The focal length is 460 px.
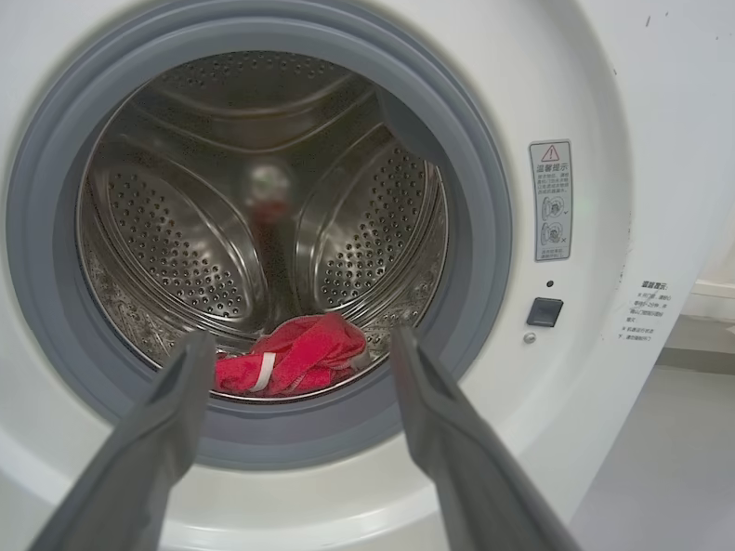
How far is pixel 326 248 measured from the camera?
0.654 metres

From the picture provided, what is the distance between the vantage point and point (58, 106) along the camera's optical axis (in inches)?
8.77

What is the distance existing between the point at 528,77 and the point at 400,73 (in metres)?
0.077

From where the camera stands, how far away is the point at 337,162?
0.600m

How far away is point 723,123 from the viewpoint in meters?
0.295

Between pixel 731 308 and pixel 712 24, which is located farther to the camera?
pixel 731 308

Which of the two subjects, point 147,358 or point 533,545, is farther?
point 147,358

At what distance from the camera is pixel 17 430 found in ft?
0.978

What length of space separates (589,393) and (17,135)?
42.1cm

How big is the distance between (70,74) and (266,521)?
0.365 metres

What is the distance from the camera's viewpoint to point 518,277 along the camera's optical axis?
0.333m

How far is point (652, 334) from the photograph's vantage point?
353 millimetres

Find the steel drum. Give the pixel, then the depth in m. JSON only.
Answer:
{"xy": [270, 259], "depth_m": 0.657}

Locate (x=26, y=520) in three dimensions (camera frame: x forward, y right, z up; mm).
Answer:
(312, -261, -191)

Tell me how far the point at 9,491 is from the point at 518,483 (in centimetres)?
38.9

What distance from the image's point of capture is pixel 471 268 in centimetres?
32.2

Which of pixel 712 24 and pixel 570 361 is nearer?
pixel 712 24

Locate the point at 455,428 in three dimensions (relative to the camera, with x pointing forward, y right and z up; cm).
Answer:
(7.8, 1.4, -2.5)
